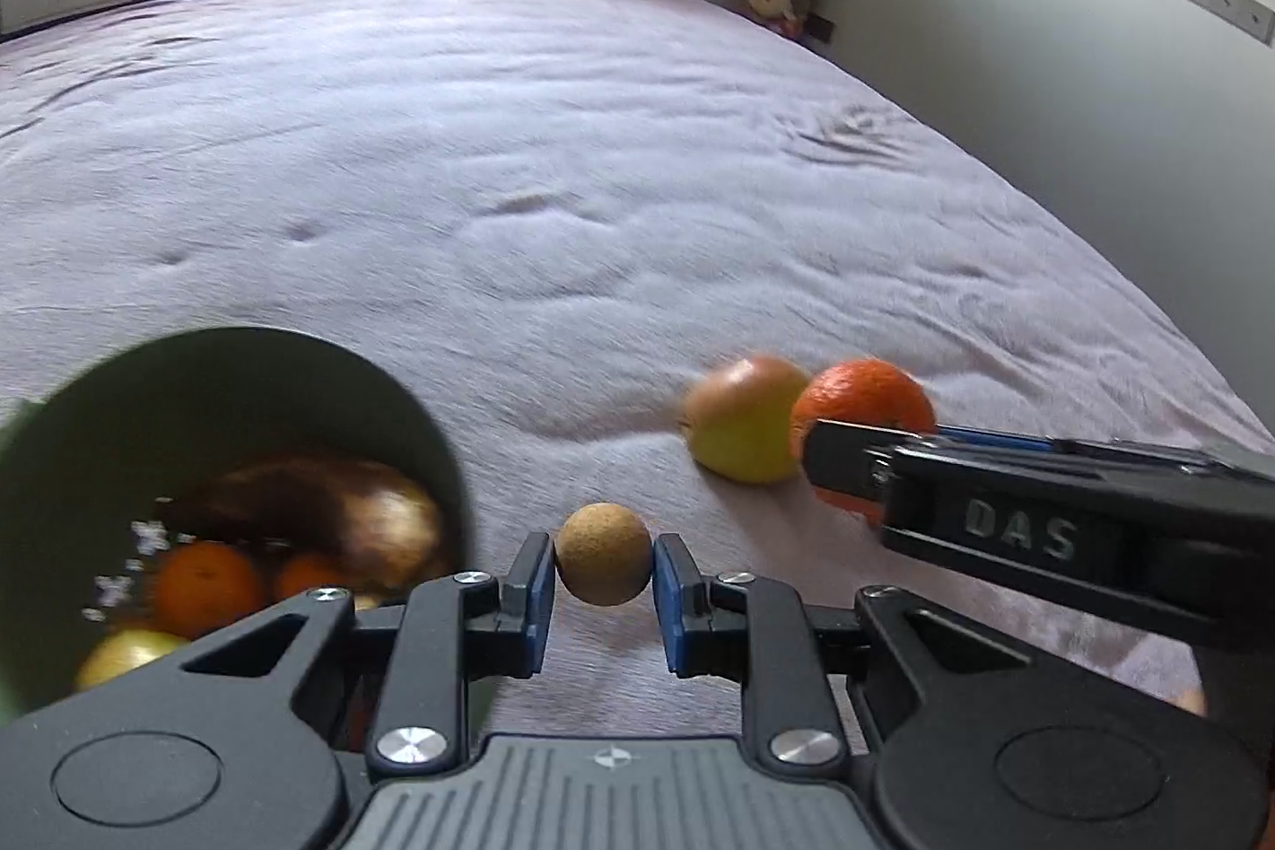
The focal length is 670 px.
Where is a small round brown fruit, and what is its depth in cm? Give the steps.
Location: (602, 552)
Edges: (600, 503), (609, 606)
Size in pixels = sqrt((609 - 600)^2 + (606 - 503)^2) = 103 px
Actual size ≈ 2.2 cm
Depth = focal length * actual size / size in pixels = 670 * 2.2 / 103 = 14.3 cm
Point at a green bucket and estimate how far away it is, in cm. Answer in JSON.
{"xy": [70, 420], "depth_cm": 20.6}
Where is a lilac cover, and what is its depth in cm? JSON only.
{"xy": [518, 153], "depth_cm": 58.3}
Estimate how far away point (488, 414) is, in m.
0.345
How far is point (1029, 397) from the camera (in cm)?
43.5
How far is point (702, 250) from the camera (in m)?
0.491
